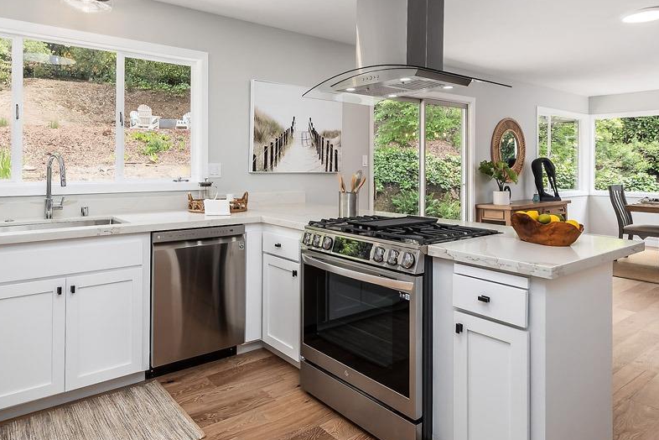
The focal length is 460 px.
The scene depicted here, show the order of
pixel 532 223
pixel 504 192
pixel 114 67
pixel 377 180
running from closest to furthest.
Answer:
1. pixel 532 223
2. pixel 114 67
3. pixel 377 180
4. pixel 504 192

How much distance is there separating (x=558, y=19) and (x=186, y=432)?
13.0 ft

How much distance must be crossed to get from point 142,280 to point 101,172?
98cm

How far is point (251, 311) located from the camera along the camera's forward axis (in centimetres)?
300

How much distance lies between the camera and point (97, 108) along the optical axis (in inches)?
117

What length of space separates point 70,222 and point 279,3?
2.07 metres

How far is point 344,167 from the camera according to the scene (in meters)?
4.36

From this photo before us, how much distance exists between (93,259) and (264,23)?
2351 millimetres

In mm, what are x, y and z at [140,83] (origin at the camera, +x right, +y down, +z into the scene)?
(-1359, -977, 3148)

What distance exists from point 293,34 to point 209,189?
157 centimetres

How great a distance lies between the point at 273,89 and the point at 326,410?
8.16 ft

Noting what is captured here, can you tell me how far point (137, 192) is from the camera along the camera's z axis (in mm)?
3117

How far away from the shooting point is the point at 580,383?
1844 millimetres

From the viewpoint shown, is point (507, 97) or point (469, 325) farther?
point (507, 97)

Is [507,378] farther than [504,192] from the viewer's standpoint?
No

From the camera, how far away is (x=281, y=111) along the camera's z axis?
12.6 feet

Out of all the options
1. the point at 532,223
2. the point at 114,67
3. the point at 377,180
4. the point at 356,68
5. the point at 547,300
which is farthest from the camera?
the point at 377,180

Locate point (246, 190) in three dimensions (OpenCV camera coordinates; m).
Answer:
(-0.68, -0.24, 3.68)

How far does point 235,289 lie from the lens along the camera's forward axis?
290 centimetres

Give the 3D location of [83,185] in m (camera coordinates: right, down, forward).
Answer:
(-1.61, -0.22, 2.86)

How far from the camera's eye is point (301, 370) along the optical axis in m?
2.62

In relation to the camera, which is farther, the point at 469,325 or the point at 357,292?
the point at 357,292

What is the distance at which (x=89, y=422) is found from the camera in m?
2.19
